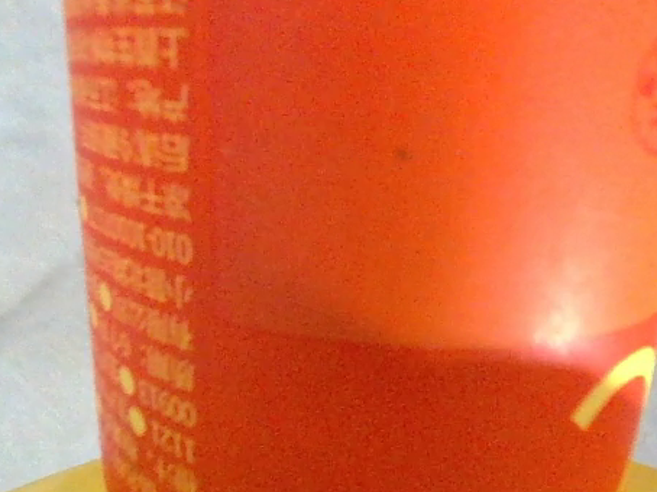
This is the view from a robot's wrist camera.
Quick one: depth of point [488, 268], in mm? Tell me briefly.
Answer: Point [488, 268] sits about 47 mm away.
Looking at this photo, what's the depth of point [130, 143], in mm? Tell me briefly.
Answer: It's 55 mm away.
Distance from point [488, 268] to point [381, 238], in mm? Tell me briefly.
Answer: 9 mm or so.
